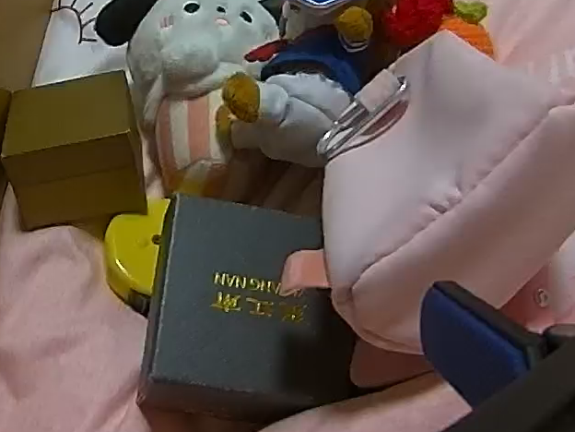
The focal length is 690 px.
Input: The gold box at column 76, row 145 doesn't move. Which direction in the frame, up or down, does the white plush have to travel to reach it?
Output: Down.
Input: If you use the gold box at column 76, row 145 as a reference, is the pink pouch on the left or the right in the photo?
Output: Right.
Input: Horizontal direction for moving the white plush to the gold box at column 76, row 145? (left/right)
Output: Left.
Input: Is the gold box at column 76, row 145 narrow enough to grasp if the fingers open to 0.2 metres? Yes or no?
Output: Yes.
Input: Direction in the image for moving the pink pouch to the white plush? Answer up or down.
Output: Up.
Input: To bring the white plush over to the dark grey box at column 240, row 312, does the robot need to move it down or up in the image?
Output: Down.
Input: The pink pouch is the destination. Which way should the dark grey box at column 240, row 312 be pushed: left or right?
Output: Right.
